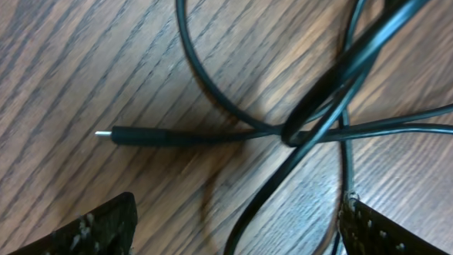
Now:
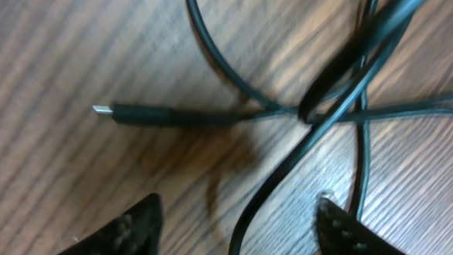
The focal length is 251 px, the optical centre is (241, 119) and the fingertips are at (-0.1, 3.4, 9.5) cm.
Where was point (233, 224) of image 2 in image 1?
[226, 237]
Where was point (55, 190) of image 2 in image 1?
[56, 208]
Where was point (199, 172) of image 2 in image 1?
[194, 188]
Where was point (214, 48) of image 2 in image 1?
[206, 74]
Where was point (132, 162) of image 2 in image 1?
[130, 180]
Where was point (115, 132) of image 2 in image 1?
[114, 152]
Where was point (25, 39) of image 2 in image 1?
[30, 67]
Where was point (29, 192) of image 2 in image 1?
[31, 210]
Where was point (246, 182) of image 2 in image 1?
[237, 197]
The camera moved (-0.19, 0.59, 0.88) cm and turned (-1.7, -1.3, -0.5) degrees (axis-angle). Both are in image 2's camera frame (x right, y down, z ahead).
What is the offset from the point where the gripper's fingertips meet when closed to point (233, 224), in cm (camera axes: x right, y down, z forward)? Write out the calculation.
Match in image 1: (226, 237)
Lens distortion: small
With the camera's turn undone = (226, 237) rotated by (1.7, 1.3, 0.5) degrees = (231, 228)
Disparity in y = 228 − 224 = 4 px, too small to triangulate
Estimated depth ≈ 12.5 cm
Right of the camera = (x − centre x) × depth / focal length = (233 − 241) × 12.5 / 251 = -0.4 cm
Down from the camera = (y − centre y) × depth / focal length = (224 − 119) × 12.5 / 251 = 5.2 cm
Offset = (right, down, depth) − fingertips = (-0.4, 5.2, 12.5) − (-0.1, 3.4, 9.5) = (-0.3, 1.8, 3.0) cm
Between the fingers? no
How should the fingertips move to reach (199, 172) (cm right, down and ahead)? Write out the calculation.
Match in image 1: (194, 188)
Lens distortion: small
With the camera's turn undone = (194, 188) rotated by (1.7, 1.3, 0.5) degrees = (200, 179)
Disparity in y = 179 − 172 = 7 px, too small to triangulate
Estimated depth ≈ 11.9 cm
Right of the camera = (x − centre x) × depth / focal length = (199 − 241) × 11.9 / 251 = -2.0 cm
Down from the camera = (y − centre y) × depth / focal length = (172 − 119) × 11.9 / 251 = 2.5 cm
Offset = (right, down, depth) − fingertips = (-2.0, 2.5, 11.9) − (-0.1, 3.4, 9.5) = (-1.9, -0.9, 2.4) cm
Between the fingers? no
